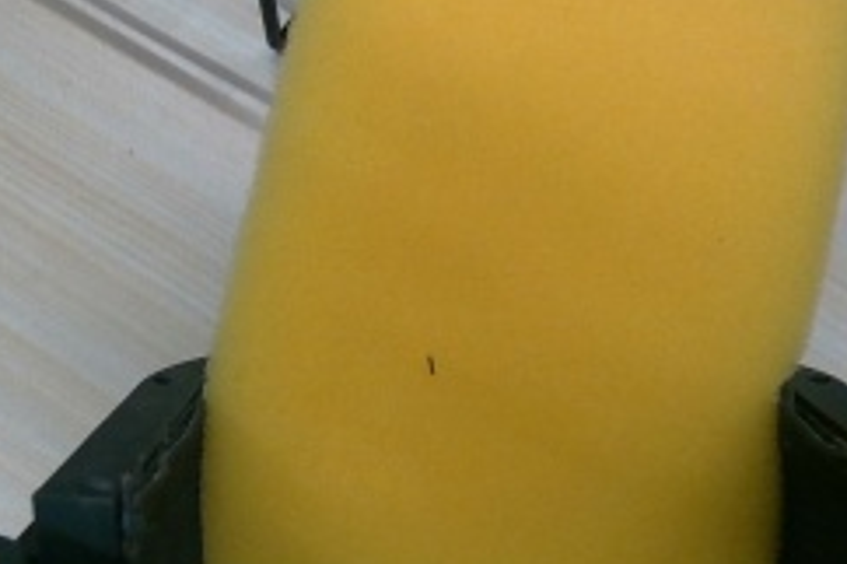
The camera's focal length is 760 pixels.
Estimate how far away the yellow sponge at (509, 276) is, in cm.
9.0
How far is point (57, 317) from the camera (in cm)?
19.2
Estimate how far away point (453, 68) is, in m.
0.088
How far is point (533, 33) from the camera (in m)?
0.088
